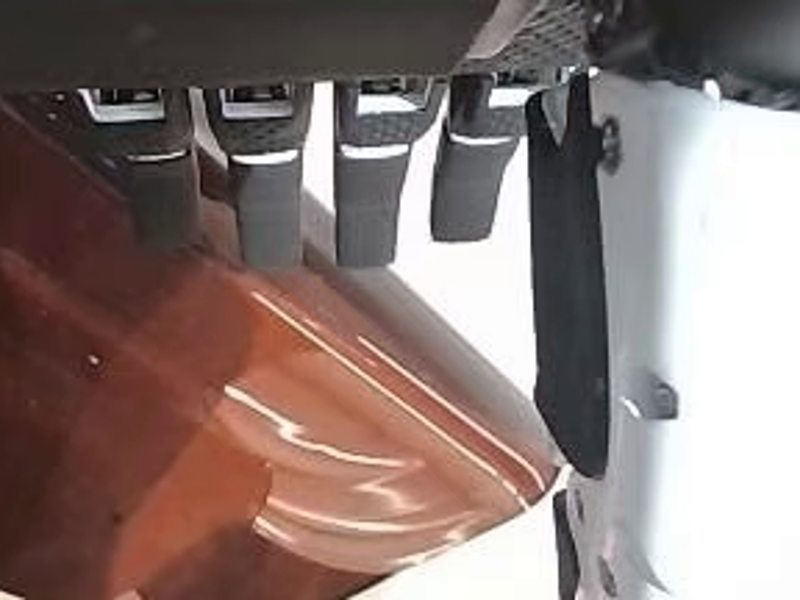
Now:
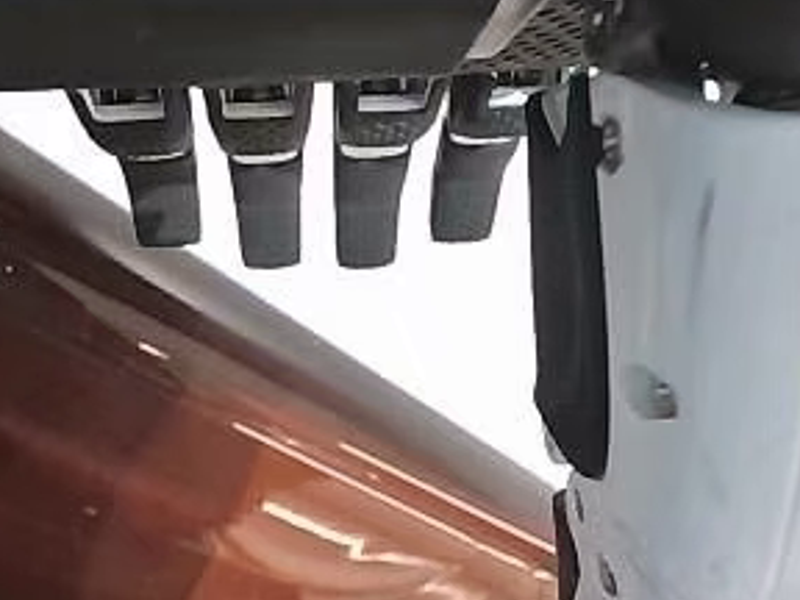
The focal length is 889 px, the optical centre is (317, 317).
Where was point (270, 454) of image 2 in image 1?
[257, 309]
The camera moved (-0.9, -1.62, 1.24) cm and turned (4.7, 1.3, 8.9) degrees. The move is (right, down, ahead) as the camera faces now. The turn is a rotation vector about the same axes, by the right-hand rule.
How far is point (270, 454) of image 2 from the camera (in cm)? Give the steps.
In image 1: (257, 309)
Lens distortion: small
Without the rotation = (257, 309) rotated by (-4.7, -1.3, -8.9) degrees = (242, 393)
Parallax in y = 393 − 454 = -61 px
Pixels from centre = 393 − 317 = 76 px
Depth = (focal length × move down − pixels from centre × move ahead) ÷ parallax = (889 × (-1.62) − 76 × 1.24) ÷ (-61) = (-1440.18 − 94.24) ÷ (-61) = -1534.42 ÷ (-61) = 25.2 cm
